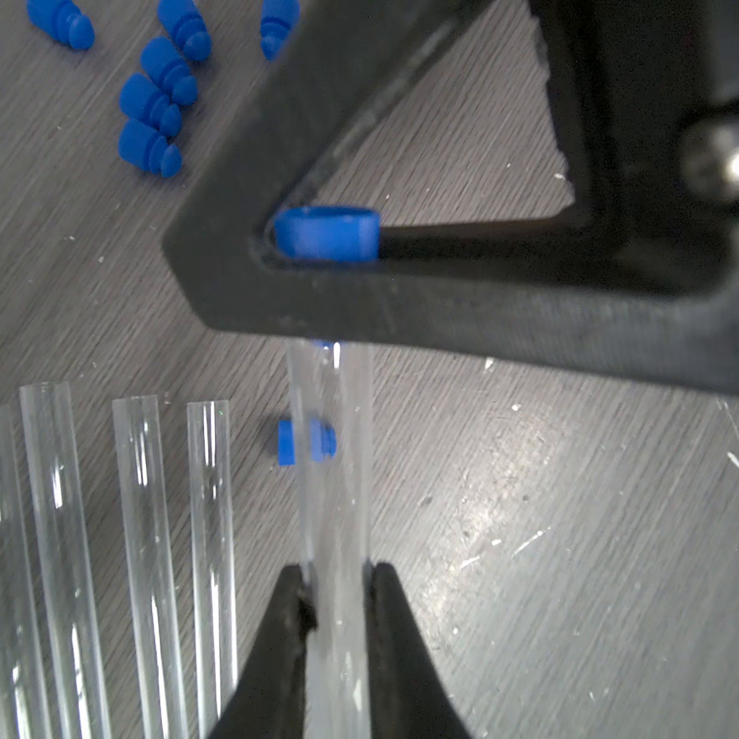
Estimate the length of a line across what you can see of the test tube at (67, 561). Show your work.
Physical size: about 1.8 cm
Edge pixels: (40, 565), (89, 559)
Apparent size = sqrt((89 - 40)^2 + (565 - 559)^2) = 49 px
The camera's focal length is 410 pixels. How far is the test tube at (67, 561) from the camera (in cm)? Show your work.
Depth = focal length * physical size / apparent size = 410 * 1.8 / 49 = 15.1 cm
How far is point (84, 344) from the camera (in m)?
0.163
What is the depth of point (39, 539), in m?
0.157
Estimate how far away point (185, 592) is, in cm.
15.9
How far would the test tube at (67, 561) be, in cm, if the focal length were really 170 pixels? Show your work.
Depth = focal length * physical size / apparent size = 170 * 1.8 / 49 = 6.2 cm
